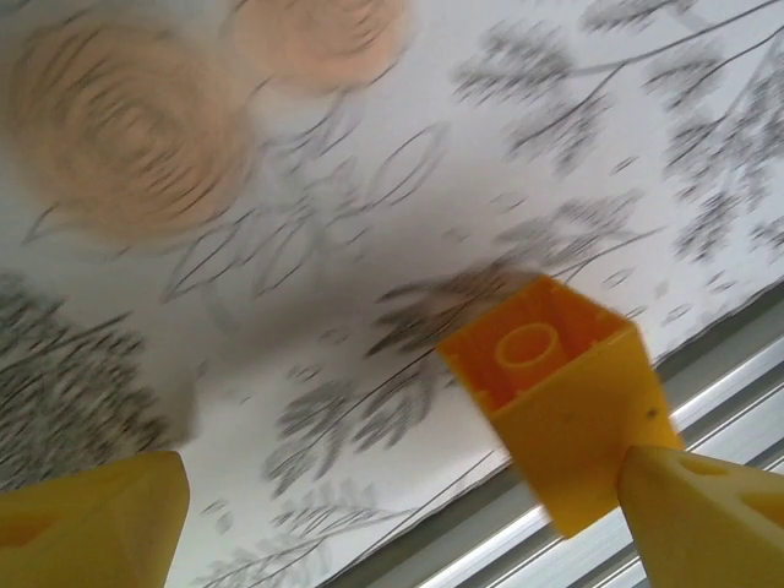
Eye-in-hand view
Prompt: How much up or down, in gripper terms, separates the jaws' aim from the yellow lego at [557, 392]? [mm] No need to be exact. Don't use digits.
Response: up eighteen millimetres

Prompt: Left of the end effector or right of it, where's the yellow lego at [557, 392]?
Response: right

